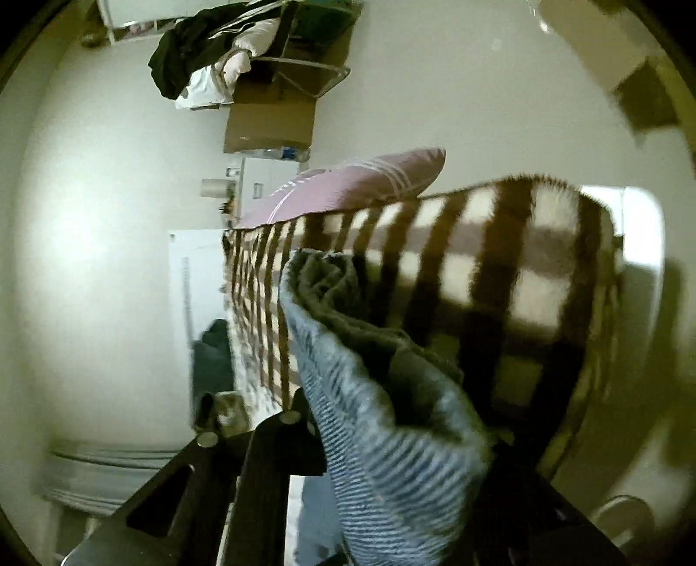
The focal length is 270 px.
I'd like the distance from the camera to the spot at (150, 302). Report lengths in feet.
From the viewpoint of this photo, the spot at (150, 302) is 4.7 ft away.

From where this photo was taken, how far away is the spot at (238, 112), in feet?
The estimated depth of the spot at (238, 112) from the camera is 3.5 ft.

Check: the spot at (298, 97) nearer than 9.2 ft to camera?
Yes

